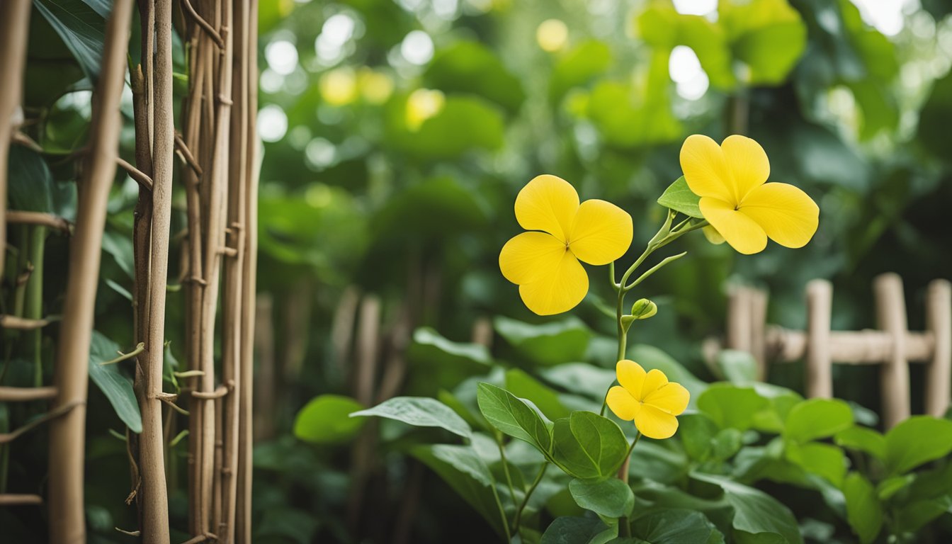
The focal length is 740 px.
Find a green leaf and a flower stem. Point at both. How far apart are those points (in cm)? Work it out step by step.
Green leaf: at (419, 414), depth ≈ 32.8 cm
Flower stem: at (528, 497), depth ≈ 33.1 cm
Gap across the image ≈ 6.2 cm
Depth gap = 33.1 - 32.8 = 0.3 cm
Total distance = √(gap across the image² + depth gap²) = √(6.2² + 0.3²) = 6.2 cm
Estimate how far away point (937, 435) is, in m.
0.40
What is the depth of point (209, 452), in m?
0.32
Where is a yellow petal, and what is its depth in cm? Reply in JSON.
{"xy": [783, 213], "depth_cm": 27.8}
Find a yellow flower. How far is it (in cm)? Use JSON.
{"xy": [746, 195], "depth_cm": 28.0}
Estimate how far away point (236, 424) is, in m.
0.33
